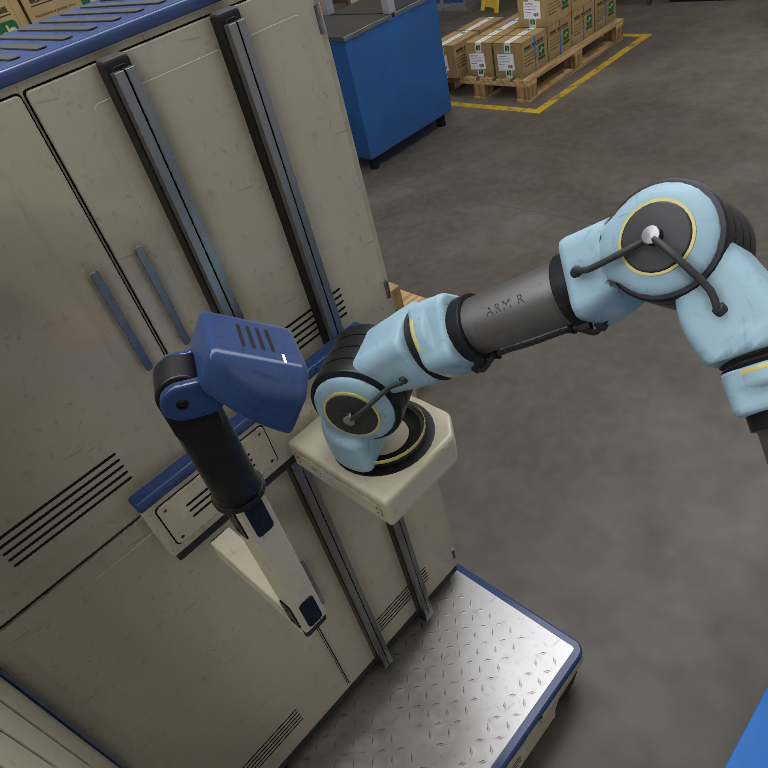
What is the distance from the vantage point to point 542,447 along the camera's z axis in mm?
2033

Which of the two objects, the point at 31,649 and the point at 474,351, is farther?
the point at 31,649

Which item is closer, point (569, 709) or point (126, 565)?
point (126, 565)

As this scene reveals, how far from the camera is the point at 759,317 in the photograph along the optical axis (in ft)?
1.591

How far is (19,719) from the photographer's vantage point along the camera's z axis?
702 mm

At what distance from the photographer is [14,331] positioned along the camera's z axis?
0.665 meters

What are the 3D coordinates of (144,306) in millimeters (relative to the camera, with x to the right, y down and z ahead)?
(-280, -91, 759)

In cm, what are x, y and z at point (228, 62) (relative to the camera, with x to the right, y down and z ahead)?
(-17.3, -35.8, 72.3)

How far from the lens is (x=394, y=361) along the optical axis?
0.731 m

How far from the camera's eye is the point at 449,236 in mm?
3148

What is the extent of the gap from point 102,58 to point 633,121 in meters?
3.668

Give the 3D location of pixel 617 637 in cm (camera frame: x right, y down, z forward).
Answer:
(55.5, 60.3, 154.6)

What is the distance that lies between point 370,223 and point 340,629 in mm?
796

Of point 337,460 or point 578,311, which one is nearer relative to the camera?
point 578,311

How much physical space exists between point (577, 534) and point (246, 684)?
3.306 feet

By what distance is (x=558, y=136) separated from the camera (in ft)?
12.272

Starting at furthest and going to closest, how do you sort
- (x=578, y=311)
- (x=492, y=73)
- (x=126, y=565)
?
1. (x=492, y=73)
2. (x=126, y=565)
3. (x=578, y=311)

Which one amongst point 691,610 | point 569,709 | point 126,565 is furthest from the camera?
point 691,610

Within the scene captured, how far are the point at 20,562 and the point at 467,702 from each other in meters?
0.959

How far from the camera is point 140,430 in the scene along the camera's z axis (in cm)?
81.0

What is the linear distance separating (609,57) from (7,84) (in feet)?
15.846

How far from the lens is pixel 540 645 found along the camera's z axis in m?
1.409

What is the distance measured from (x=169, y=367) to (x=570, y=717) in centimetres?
133.1
